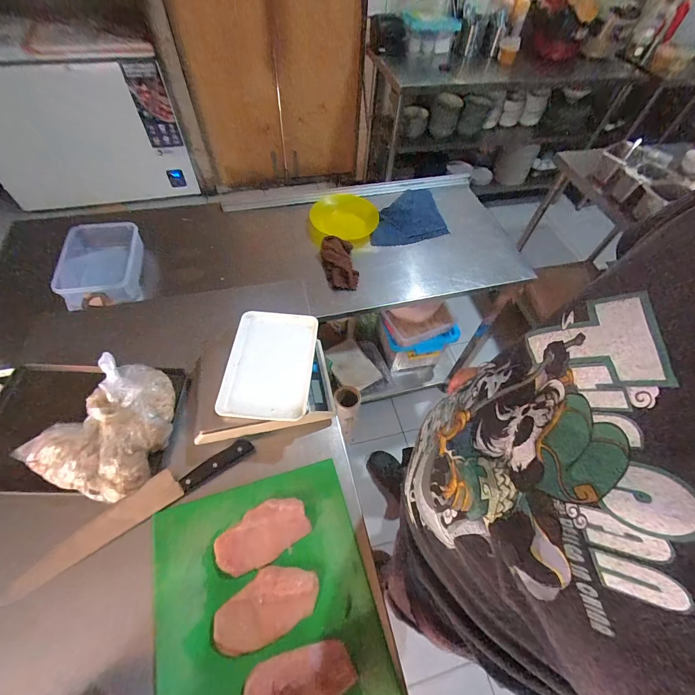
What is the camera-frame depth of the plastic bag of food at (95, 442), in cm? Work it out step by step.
Edges: (165, 373), (60, 489)
True size across the view ≈ 25.6 cm
Size in the image = √((165 − 60)² + (489 − 373)²) = 156 px
Focal length ≈ 340 px
Distance = focal length × true size ÷ size in the image = 340 × 25.6 ÷ 156 = 55.8 cm
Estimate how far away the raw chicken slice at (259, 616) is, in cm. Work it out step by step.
Edges: (215, 648), (312, 570)
True size across the view ≈ 17.7 cm
Size in the image = √((312 − 215)² + (648 − 570)²) = 124 px
Distance = focal length × true size ÷ size in the image = 340 × 17.7 ÷ 124 = 48.5 cm
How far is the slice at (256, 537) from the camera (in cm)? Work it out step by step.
Edges: (218, 568), (303, 503)
True size across the view ≈ 16.8 cm
Size in the image = √((303 − 218)² + (568 − 503)²) = 107 px
Distance = focal length × true size ÷ size in the image = 340 × 16.8 ÷ 107 = 53.4 cm
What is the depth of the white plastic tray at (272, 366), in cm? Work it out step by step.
Edges: (266, 312), (266, 421)
True size across the view ≈ 20.3 cm
Size in the image = 421 − 312 = 109 px
Distance = focal length × true size ÷ size in the image = 340 × 20.3 ÷ 109 = 63.3 cm
